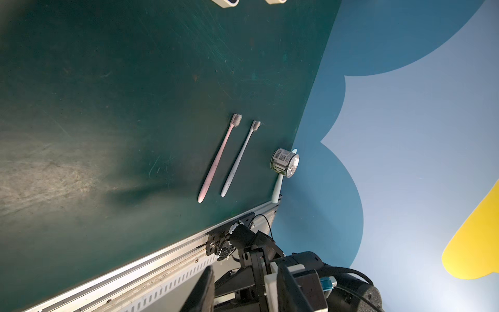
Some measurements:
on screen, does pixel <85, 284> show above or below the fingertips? below
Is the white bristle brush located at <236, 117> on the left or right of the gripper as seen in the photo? left
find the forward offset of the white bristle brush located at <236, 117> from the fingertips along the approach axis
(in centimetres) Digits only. 28.9
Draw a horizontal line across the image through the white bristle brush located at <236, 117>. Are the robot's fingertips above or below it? below
